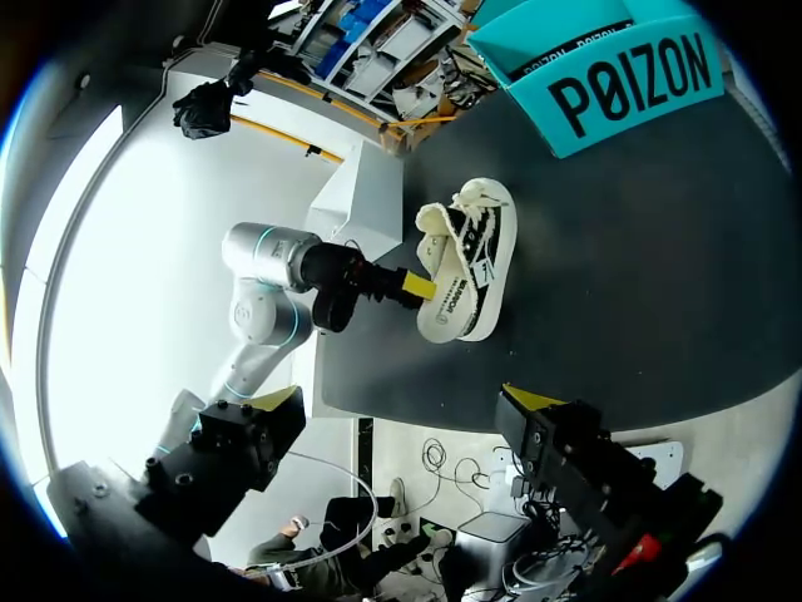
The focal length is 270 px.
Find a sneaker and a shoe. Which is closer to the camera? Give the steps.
Sneaker: pixel (466, 247), depth ≈ 31.9 cm
Shoe: pixel (396, 488), depth ≈ 138.6 cm
Depths: 31.9 < 138.6
Answer: sneaker
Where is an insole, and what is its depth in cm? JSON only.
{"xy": [444, 316], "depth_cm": 33.6}
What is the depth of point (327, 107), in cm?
183.4
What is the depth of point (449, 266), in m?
0.353
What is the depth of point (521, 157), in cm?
37.4
